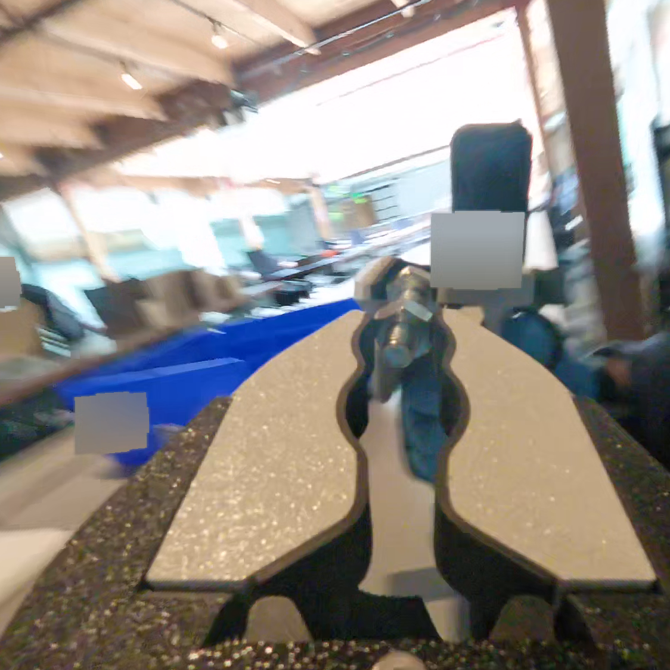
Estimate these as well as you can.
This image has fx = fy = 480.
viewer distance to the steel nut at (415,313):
140 millimetres
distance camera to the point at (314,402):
93 millimetres
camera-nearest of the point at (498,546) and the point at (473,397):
The point at (498,546)
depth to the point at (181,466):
82 millimetres
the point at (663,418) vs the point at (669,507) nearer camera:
The point at (669,507)
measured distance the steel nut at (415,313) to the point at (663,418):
204 millimetres
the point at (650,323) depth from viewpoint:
1563 millimetres
